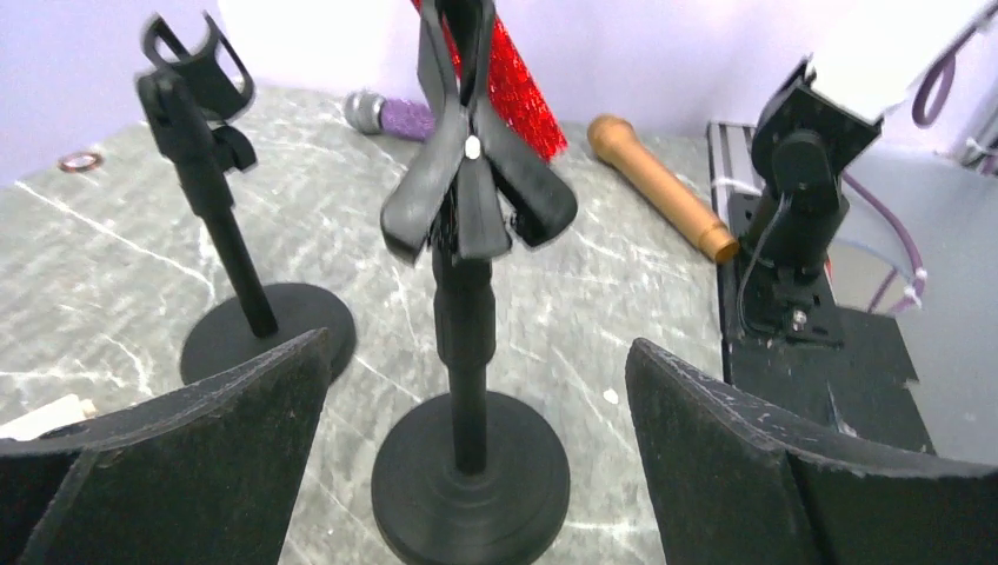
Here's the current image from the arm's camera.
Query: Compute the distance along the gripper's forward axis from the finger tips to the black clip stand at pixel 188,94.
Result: Looks like 147 millimeters.
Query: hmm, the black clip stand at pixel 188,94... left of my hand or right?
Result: Easy: left.
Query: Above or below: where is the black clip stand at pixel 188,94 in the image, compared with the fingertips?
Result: The black clip stand at pixel 188,94 appears above the fingertips in the image.
